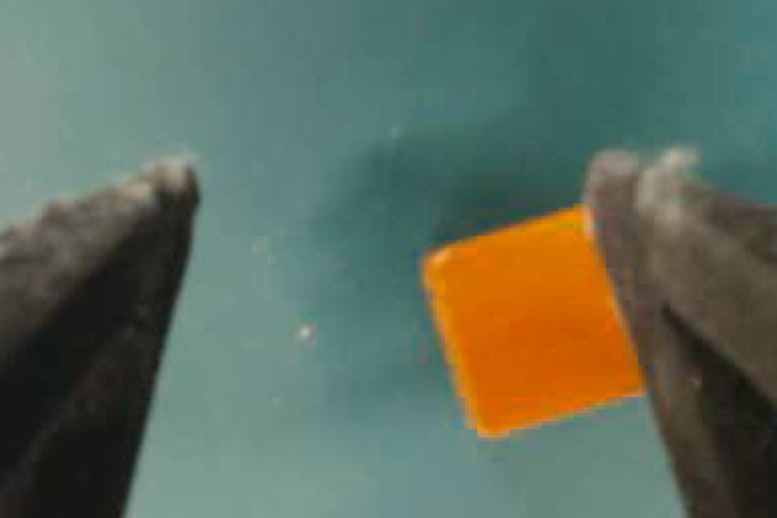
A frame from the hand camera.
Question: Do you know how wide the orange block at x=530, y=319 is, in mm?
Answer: Around 21 millimetres

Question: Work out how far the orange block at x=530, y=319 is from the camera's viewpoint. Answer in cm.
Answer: Around 15.4 centimetres

